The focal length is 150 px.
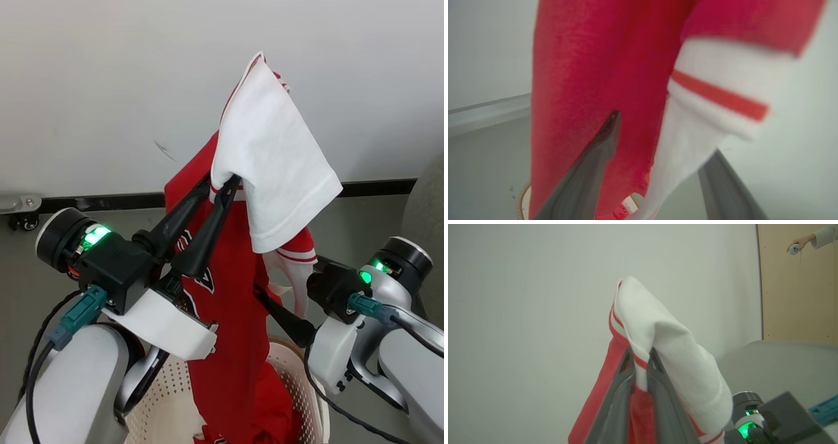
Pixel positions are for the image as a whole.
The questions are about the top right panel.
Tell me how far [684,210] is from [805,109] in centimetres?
54.5

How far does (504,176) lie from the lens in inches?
19.93

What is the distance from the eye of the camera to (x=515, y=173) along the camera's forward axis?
53.0cm

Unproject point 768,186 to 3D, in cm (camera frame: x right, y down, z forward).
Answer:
(47.6, 25.8, 56.6)

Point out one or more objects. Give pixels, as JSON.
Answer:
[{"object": "clothing", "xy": [584, 61]}]

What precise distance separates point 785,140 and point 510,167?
38.03 inches

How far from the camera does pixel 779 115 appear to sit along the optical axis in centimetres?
49.2

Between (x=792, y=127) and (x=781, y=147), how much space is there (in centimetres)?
8.0

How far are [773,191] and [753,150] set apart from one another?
0.173 m

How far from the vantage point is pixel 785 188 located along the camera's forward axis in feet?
1.718

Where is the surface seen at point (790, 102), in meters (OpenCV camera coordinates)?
(0.456, -0.052, 0.465)

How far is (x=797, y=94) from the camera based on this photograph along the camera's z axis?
1.467 feet

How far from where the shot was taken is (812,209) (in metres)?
0.483

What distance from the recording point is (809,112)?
0.437 metres

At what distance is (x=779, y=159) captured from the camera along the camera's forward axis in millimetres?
522

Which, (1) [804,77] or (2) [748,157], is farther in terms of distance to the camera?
(2) [748,157]

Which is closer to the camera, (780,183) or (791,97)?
(791,97)
